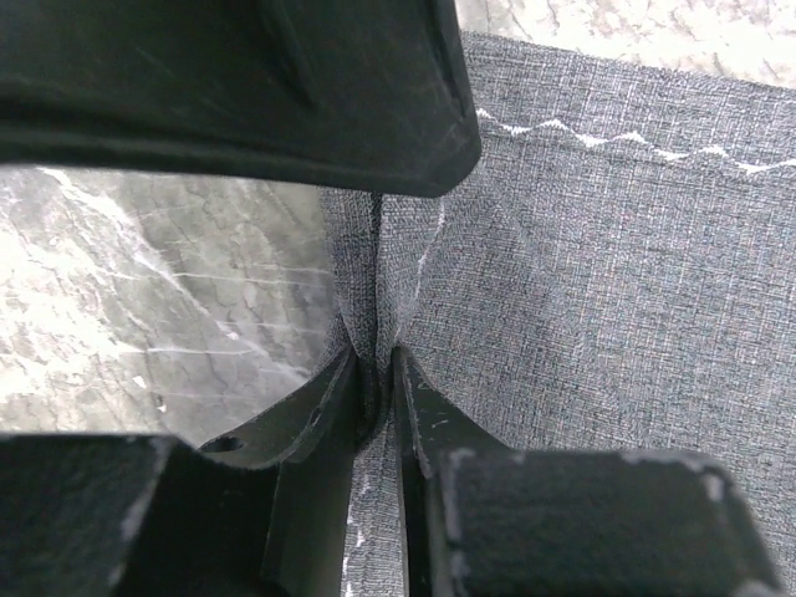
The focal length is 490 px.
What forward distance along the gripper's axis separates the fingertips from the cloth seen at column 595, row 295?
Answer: Still 14 millimeters.
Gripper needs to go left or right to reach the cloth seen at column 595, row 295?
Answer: For the cloth seen at column 595, row 295, it's right.
